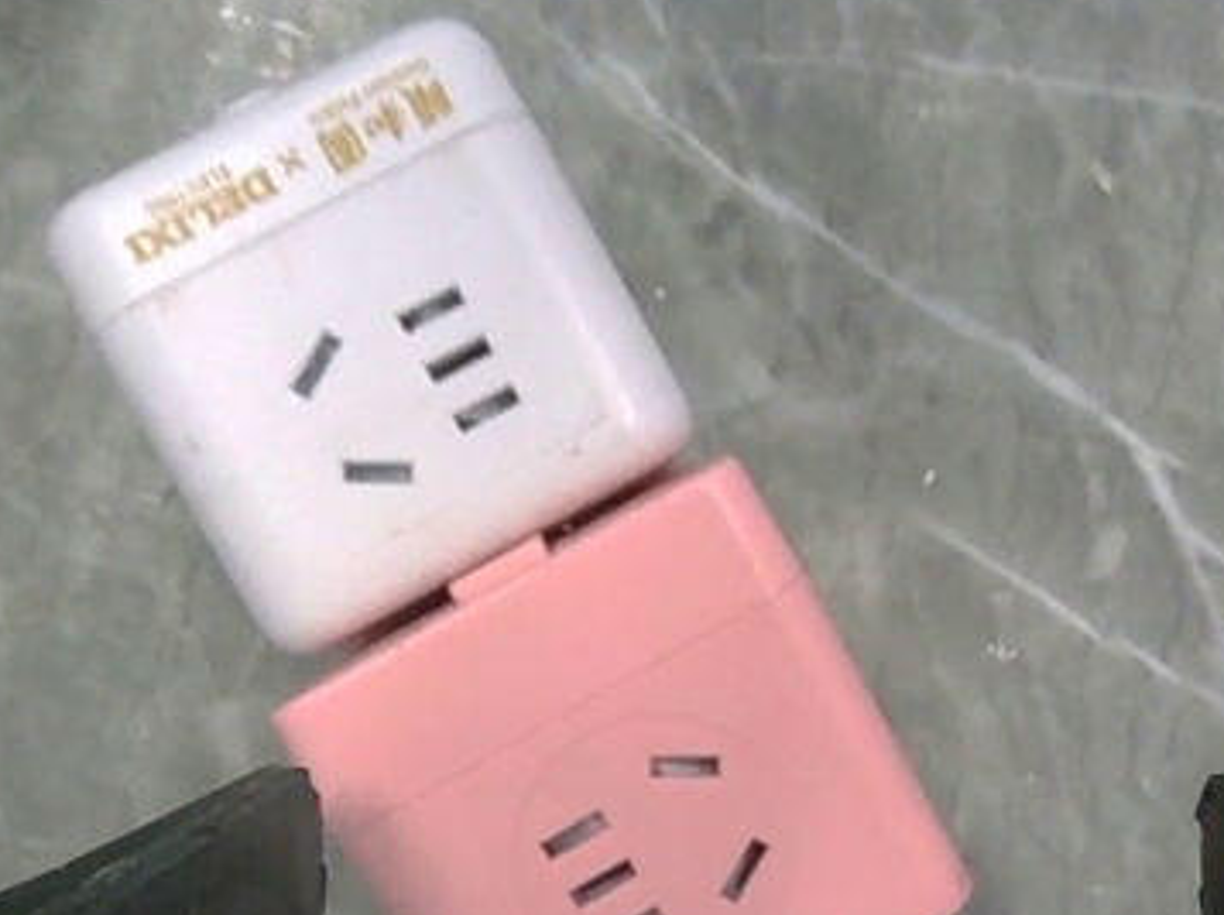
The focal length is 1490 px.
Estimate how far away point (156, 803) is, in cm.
22.1
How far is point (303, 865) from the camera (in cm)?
14.8
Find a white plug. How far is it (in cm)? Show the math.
Pixel: (351, 299)
Edges: (244, 105), (494, 554)
Apparent span = √((494 - 244)² + (554 - 105)²) = 514 px
True span ≈ 5.7 cm
Depth = focal length · true span / apparent span = 1490 · 5.7 / 514 = 16.5 cm
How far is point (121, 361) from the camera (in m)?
0.167
